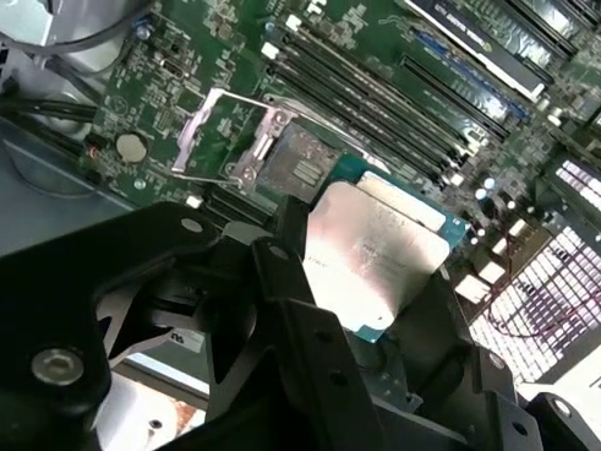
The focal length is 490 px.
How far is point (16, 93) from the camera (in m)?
0.339
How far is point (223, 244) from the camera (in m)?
0.114
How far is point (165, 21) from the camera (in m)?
0.300
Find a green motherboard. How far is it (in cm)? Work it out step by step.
Pixel: (250, 82)
Endpoints: (99, 110), (596, 110)
Apparent span = 596 − 99 = 497 px
Actual span ≈ 33.9 cm
Distance = focal length × actual span ÷ apparent span = 490 × 33.9 ÷ 497 = 33.4 cm
